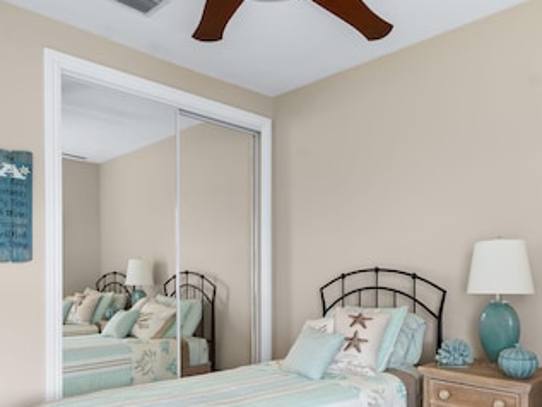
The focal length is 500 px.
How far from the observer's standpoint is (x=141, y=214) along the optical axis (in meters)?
3.62

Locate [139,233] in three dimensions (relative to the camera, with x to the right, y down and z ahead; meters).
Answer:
(-0.89, 0.22, 3.60)

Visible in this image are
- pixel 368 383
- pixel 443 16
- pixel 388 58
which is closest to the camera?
pixel 368 383

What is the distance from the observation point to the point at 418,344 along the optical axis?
287cm

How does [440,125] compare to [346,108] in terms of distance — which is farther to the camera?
[346,108]

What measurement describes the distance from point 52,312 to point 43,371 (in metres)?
0.34

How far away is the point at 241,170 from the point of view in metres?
4.17

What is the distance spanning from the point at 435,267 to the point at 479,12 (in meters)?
1.52

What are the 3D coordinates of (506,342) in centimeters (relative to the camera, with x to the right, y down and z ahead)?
(121, 71, 235)

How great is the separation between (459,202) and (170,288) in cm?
208

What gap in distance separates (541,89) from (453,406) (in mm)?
1750

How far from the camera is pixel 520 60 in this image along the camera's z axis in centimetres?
271

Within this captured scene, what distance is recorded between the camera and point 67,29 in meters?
3.33

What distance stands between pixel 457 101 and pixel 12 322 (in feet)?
9.42

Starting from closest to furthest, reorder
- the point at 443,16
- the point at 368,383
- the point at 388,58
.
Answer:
the point at 368,383 < the point at 443,16 < the point at 388,58

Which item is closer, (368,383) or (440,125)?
(368,383)

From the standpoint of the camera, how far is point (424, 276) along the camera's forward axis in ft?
10.0

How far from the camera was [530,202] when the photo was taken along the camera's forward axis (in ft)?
8.45

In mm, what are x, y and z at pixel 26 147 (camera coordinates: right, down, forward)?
(-1366, -297, 3113)

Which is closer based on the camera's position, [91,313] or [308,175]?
[91,313]

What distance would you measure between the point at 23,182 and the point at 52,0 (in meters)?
1.02

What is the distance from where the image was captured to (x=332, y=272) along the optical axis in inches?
145

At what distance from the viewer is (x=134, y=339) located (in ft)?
11.3
